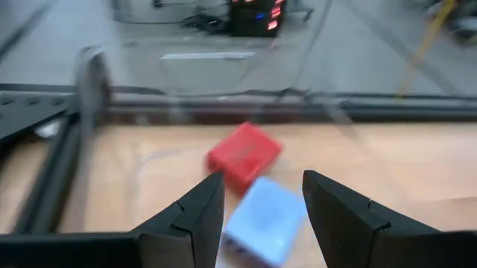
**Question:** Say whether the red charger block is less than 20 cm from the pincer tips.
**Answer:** Yes.

